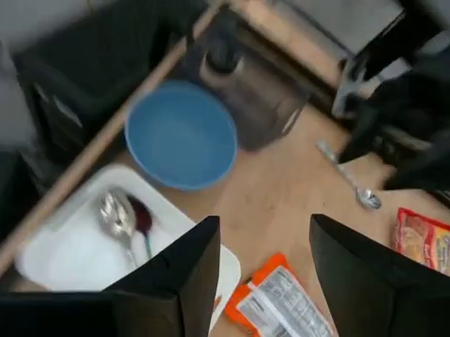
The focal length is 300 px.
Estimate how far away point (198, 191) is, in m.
0.455
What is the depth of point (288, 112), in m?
0.506
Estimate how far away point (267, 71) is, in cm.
55.3
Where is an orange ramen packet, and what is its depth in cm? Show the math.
Pixel: (421, 242)
Opposite edges: (395, 229), (448, 250)
Apparent span = √((448 - 395)² + (250 - 229)²) = 57 px
Real span ≈ 10.6 cm
Distance from the camera = focal length · real span / apparent span = 300 · 10.6 / 57 = 55.8 cm
